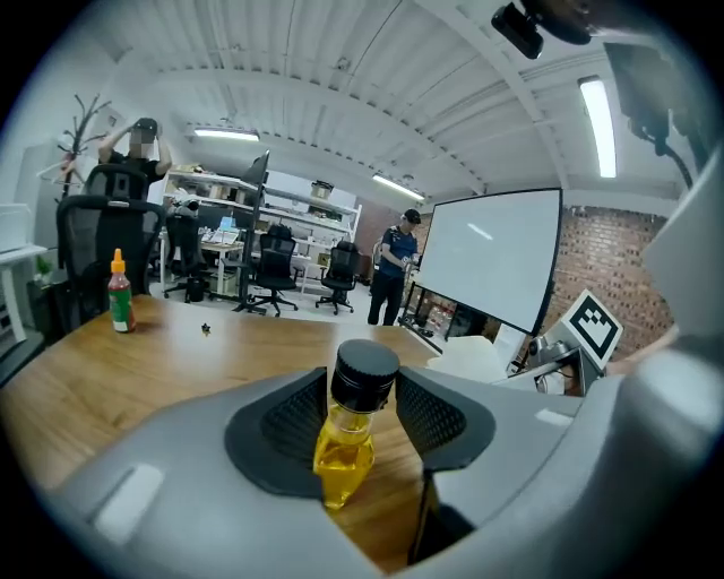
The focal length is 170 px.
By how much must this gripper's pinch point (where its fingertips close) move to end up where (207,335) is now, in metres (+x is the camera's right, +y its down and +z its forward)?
(-0.366, 0.062, 0.201)

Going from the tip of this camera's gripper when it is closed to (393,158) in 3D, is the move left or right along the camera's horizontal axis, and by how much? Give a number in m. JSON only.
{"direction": "right", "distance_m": 0.599}

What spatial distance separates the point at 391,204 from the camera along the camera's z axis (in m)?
4.36

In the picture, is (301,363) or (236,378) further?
(301,363)

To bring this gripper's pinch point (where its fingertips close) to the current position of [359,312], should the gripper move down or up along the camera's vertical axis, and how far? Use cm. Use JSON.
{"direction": "down", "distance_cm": 41.9}

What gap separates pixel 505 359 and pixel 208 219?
185.79 inches

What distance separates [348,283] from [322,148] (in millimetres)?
2768

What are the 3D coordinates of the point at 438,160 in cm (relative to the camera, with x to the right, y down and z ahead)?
(120.9, -197.7, 218.6)

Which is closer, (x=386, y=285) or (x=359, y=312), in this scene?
(x=386, y=285)

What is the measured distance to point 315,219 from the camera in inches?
122.18

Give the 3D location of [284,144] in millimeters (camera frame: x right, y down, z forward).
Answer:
(-1454, -2699, 2529)

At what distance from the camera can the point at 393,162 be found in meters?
2.90

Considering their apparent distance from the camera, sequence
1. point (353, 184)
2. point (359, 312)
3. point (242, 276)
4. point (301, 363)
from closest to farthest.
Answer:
point (301, 363) < point (242, 276) < point (359, 312) < point (353, 184)

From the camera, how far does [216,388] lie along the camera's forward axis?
203 mm

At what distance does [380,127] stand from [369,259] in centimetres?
448.4

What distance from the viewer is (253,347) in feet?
1.11

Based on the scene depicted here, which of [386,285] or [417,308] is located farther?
[417,308]

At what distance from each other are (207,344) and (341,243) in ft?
9.26

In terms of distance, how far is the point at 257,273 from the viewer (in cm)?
210.3

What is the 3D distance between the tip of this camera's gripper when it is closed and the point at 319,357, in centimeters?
30.9

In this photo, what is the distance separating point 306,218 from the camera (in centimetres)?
305.0

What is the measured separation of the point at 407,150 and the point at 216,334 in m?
3.40

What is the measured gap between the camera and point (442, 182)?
311.3 centimetres

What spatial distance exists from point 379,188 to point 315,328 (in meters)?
4.37

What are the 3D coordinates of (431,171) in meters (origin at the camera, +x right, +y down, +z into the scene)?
(1.372, -2.239, 2.828)

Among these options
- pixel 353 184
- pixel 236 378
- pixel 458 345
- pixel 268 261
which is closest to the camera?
pixel 458 345

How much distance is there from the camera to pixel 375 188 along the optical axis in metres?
3.94
